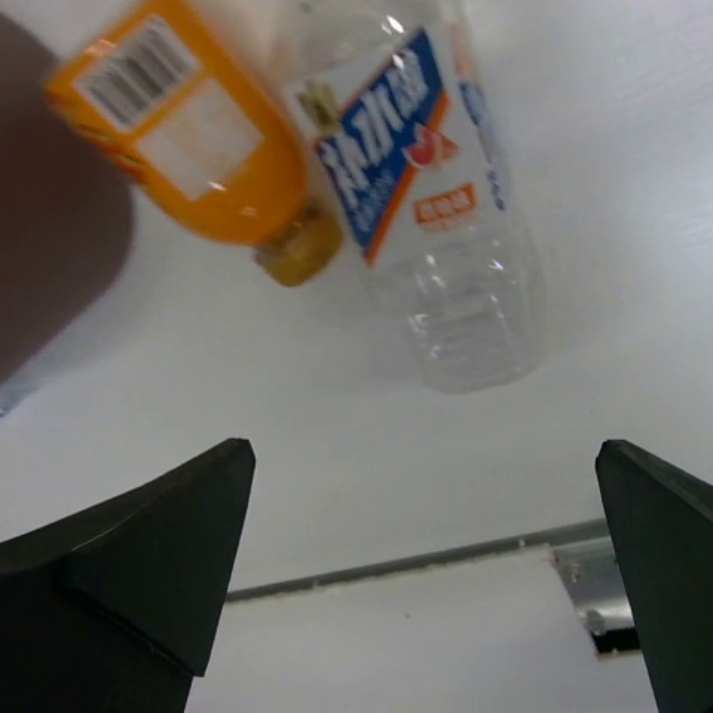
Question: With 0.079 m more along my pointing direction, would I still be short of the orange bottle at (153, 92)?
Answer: Yep.

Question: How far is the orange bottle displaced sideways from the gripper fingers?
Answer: Left 0.091 m.

